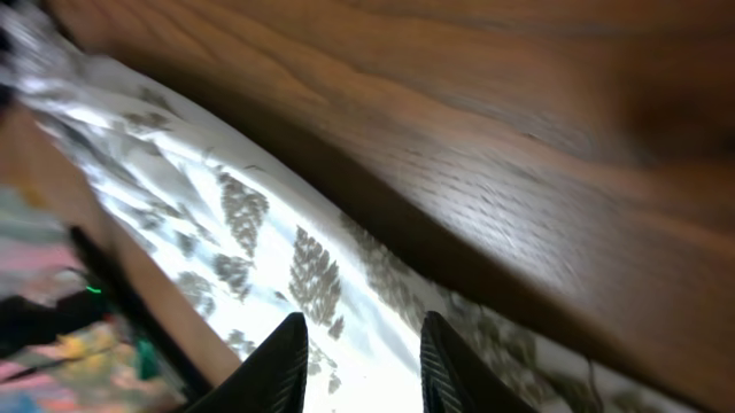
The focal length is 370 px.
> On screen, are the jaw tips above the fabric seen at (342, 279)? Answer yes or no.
no
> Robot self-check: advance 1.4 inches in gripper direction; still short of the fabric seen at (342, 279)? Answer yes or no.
yes
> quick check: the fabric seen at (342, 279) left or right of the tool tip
left
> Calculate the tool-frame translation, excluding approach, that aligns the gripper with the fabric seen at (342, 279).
0.4 inches left, 1.6 inches down
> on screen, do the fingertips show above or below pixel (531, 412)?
above
